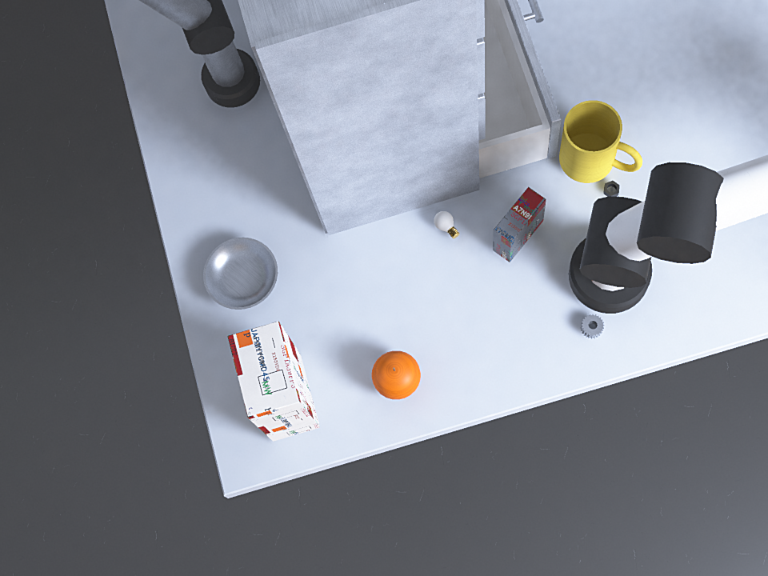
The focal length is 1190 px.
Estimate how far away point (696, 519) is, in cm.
222.8
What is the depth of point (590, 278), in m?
1.429
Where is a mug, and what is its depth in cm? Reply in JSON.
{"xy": [594, 135], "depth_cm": 159.4}
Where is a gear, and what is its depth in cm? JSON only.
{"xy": [594, 322], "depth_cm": 151.3}
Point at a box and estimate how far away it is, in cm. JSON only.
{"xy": [273, 382], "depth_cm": 136.4}
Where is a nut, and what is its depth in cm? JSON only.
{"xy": [613, 185], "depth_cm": 157.0}
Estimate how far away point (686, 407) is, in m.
2.288
